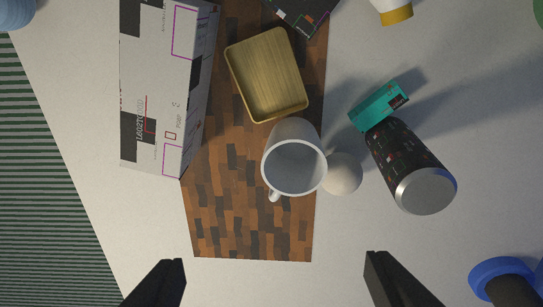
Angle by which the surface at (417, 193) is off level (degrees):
0
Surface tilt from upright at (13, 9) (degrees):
24
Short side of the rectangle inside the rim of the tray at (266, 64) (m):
0.069
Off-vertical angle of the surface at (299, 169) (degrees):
5
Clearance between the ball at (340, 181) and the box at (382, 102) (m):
0.030
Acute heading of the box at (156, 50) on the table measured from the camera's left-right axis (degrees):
76
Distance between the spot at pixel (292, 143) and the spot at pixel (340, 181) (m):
0.081
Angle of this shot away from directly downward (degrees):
28
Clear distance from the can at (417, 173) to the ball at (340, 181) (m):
0.018
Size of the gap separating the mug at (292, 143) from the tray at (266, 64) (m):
0.008
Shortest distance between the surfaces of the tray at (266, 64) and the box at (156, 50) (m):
0.014
